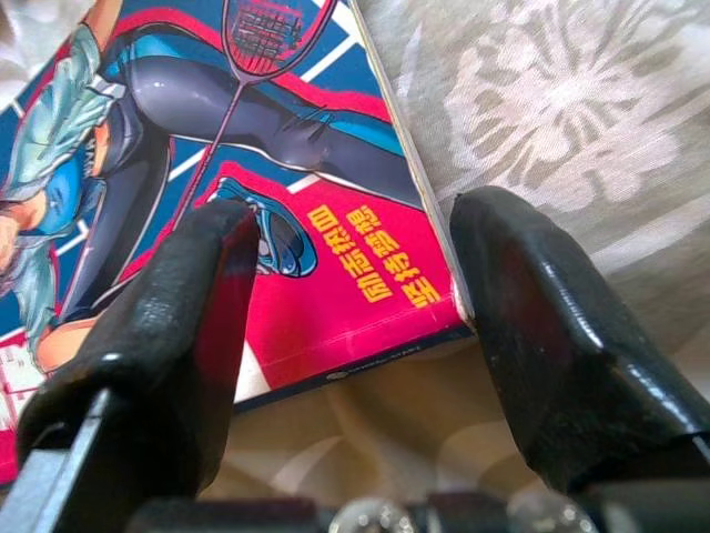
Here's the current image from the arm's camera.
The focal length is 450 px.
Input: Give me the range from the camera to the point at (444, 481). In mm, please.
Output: approximately 104 mm
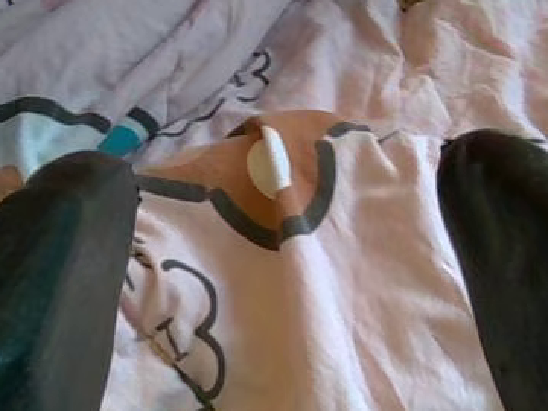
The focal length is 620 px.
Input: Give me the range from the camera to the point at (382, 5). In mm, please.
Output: approximately 453 mm
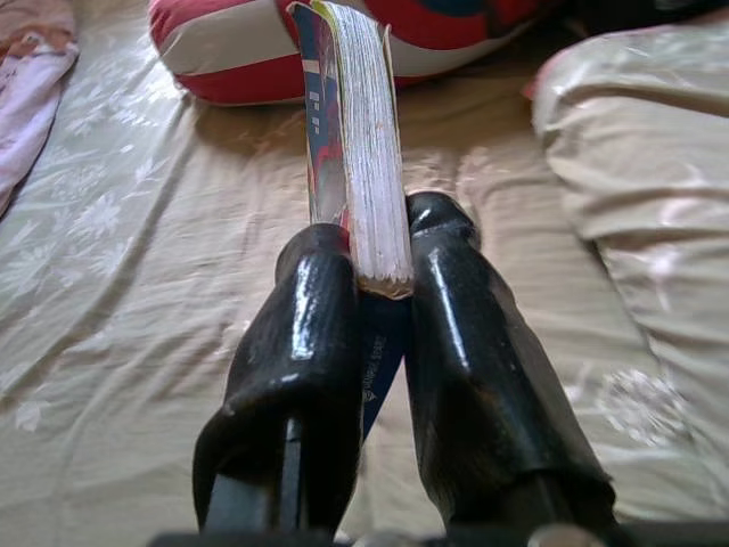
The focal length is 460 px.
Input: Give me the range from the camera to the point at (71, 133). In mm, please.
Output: approximately 812 mm
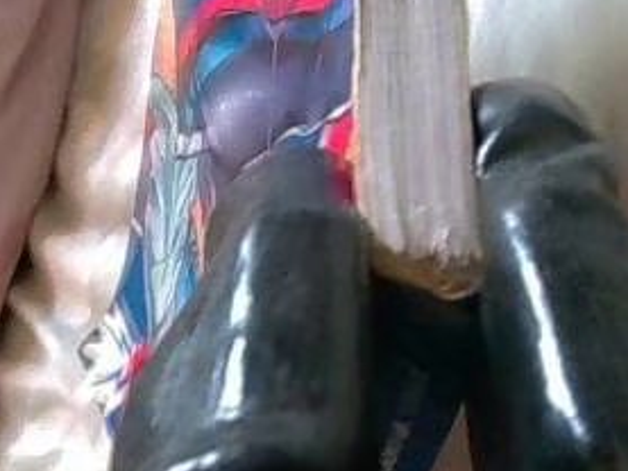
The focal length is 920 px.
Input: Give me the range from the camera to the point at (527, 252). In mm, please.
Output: approximately 67 mm
